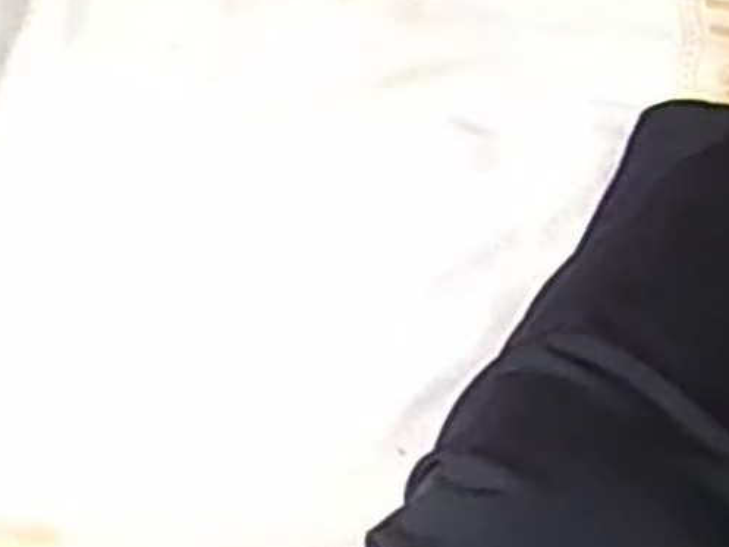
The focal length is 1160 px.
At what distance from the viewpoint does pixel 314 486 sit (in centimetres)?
54.1

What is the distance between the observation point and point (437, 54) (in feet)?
2.100

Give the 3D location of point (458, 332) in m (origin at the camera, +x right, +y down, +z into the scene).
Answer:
(0.040, 0.027, 0.593)

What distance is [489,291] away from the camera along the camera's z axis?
0.606 m

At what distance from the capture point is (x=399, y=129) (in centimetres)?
61.5

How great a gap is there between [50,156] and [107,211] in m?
0.043

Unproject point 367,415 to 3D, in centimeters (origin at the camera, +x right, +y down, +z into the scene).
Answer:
(-0.2, 6.5, 56.5)

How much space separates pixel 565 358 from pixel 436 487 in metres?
0.075

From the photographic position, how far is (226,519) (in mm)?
525

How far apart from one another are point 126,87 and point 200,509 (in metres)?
0.221

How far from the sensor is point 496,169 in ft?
2.052

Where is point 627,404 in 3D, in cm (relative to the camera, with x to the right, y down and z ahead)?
(9.2, 4.7, 48.2)

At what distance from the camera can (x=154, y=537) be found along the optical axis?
516 mm

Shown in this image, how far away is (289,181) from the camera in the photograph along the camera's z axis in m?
0.594

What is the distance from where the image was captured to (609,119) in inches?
25.84
